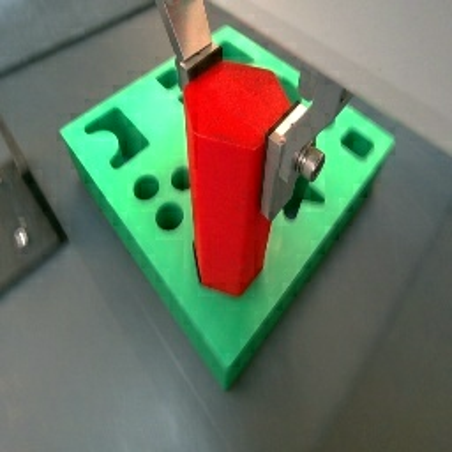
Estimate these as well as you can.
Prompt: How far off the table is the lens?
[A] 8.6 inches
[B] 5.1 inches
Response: A

